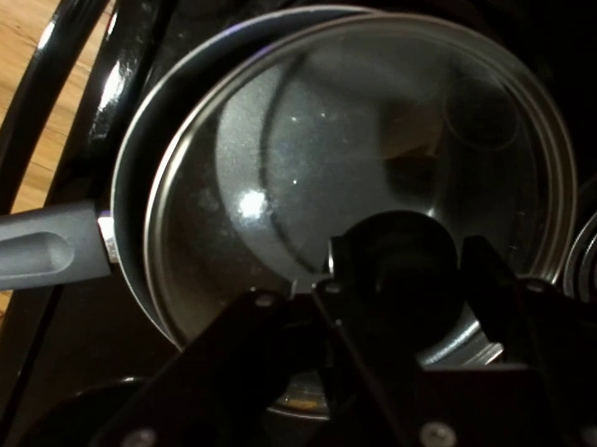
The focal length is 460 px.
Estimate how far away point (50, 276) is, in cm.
21.4
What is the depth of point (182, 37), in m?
0.259
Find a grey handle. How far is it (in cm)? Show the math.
Position in the image: (35, 248)
Endpoints: (7, 215), (19, 288)
Apparent size = √((19 − 7)² + (288 − 215)²) = 74 px
Physical size ≈ 3.4 cm
Distance from the camera = focal length × physical size ÷ apparent size = 460 × 3.4 ÷ 74 = 21.1 cm
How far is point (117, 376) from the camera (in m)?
0.347
